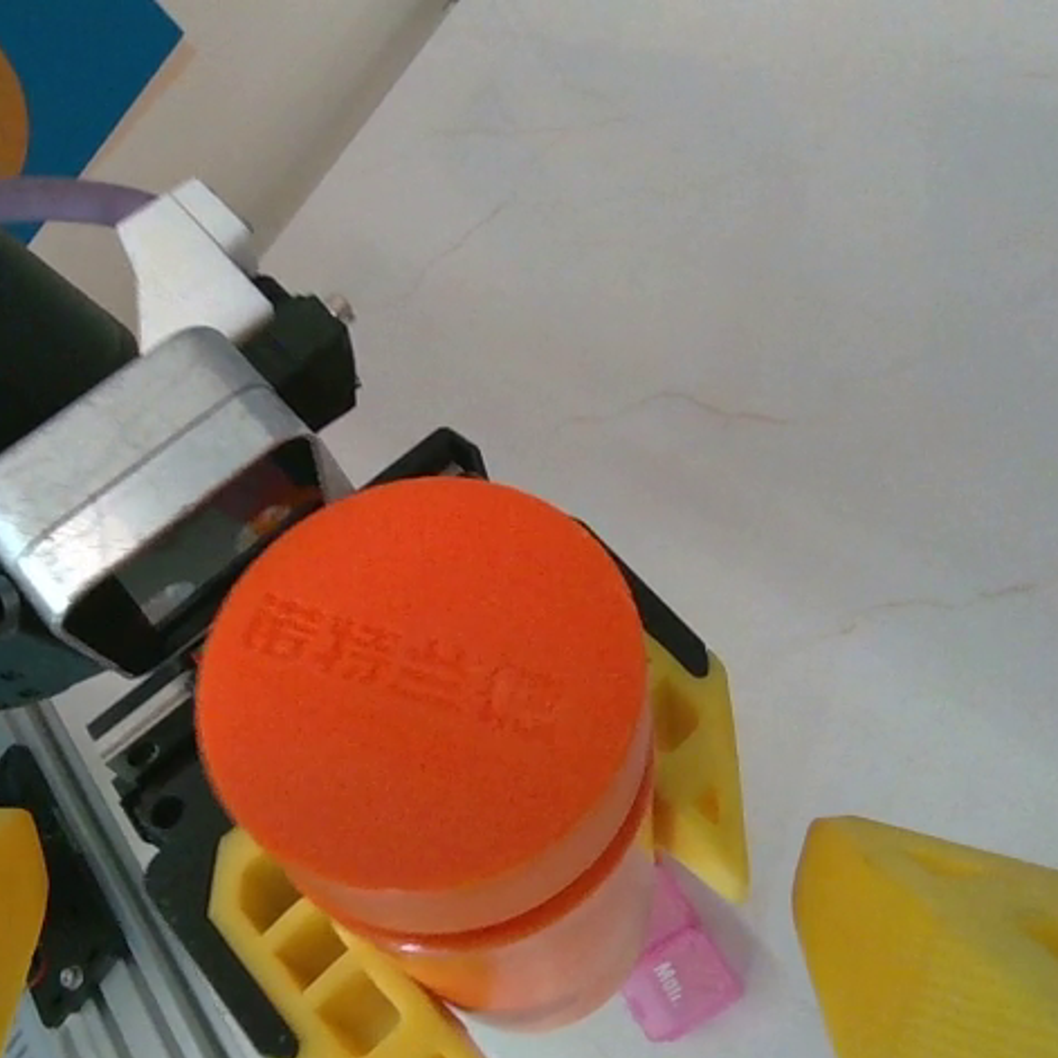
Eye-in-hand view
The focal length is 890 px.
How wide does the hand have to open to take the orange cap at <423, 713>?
Maybe 4.4 cm.
